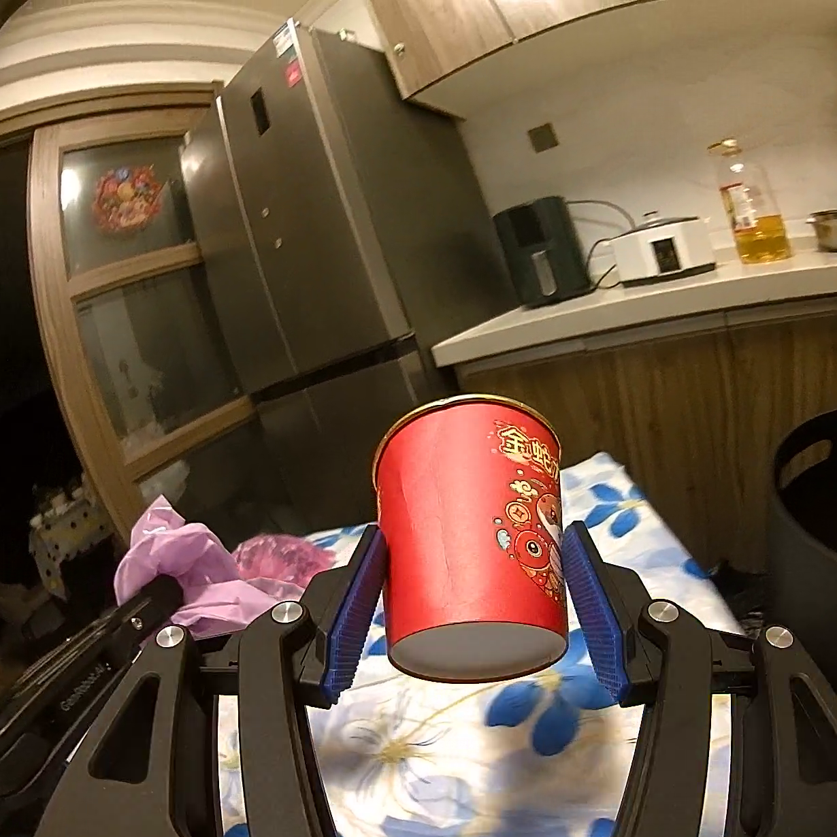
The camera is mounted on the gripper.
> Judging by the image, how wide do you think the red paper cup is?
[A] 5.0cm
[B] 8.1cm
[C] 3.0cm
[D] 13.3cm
A
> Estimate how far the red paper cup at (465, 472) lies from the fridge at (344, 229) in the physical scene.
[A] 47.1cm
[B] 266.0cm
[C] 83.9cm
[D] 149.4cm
C
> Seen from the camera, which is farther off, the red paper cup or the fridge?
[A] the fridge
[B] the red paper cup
A
